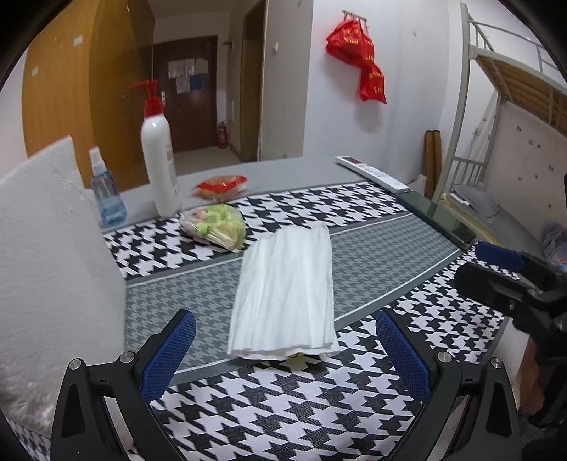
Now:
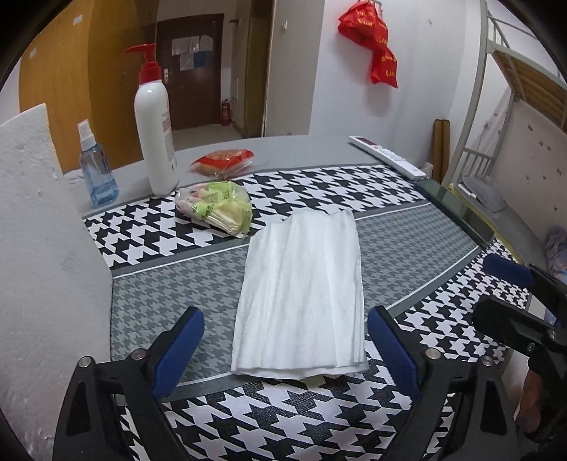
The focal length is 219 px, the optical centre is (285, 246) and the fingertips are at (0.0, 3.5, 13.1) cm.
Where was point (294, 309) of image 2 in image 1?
[278, 303]
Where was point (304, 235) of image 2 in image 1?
[287, 246]
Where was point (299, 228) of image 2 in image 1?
[283, 241]
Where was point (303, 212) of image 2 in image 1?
[287, 228]
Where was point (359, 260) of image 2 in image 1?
[331, 265]
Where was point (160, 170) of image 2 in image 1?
[164, 195]
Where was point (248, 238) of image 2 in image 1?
[242, 252]
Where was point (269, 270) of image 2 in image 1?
[258, 274]
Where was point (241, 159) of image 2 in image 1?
[236, 184]
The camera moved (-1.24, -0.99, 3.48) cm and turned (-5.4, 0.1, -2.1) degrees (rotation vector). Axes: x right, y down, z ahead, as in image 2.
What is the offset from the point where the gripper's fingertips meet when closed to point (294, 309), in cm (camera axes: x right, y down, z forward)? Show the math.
In image 1: (278, 303)
Lens distortion: small
With the camera's turn undone = (278, 303) rotated by (5.4, -0.1, 2.1) degrees = (276, 281)
Disparity in y = 281 - 309 = -28 px
Pixels from centre = 281 - 246 = 35 px
Depth = (focal length × move down - pixels from centre × move ahead) / disparity = (219 × (-0.99) - 35 × 3.48) / (-28) = (-216.81 - 121.8) / (-28) = -338.61 / (-28) = 12.1 cm
Right of the camera ≈ 0.6 cm
Down from the camera ≈ 3.6 cm
From the fingertips = (right, down, depth) - fingertips = (0.6, 3.6, 12.1) - (0.0, 3.5, 13.1) = (0.6, 0.1, -1.0) cm
Between the fingers? yes
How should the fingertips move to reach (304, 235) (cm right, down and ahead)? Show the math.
In image 1: (287, 246)
Lens distortion: small
With the camera's turn undone = (287, 246) rotated by (5.4, -0.1, 2.1) degrees = (287, 225)
Disparity in x = 287 - 304 = -17 px
Pixels from centre = 287 - 285 = 2 px
Depth = (focal length × move right - pixels from centre × move ahead) / disparity = (219 × (-1.24) - 2 × 3.48) / (-17) = (-271.56 - 6.96) / (-17) = -278.52 / (-17) = 16.4 cm
Right of the camera = (x - centre x) × depth / focal length = (304 - 285) × 16.4 / 219 = 1.4 cm
Down from the camera = (y - centre y) × depth / focal length = (235 - 246) × 16.4 / 219 = -0.8 cm
From the fingertips = (right, down, depth) - fingertips = (1.4, -0.8, 16.4) - (0.0, 3.5, 13.1) = (1.4, -4.3, 3.3) cm
Between the fingers? no
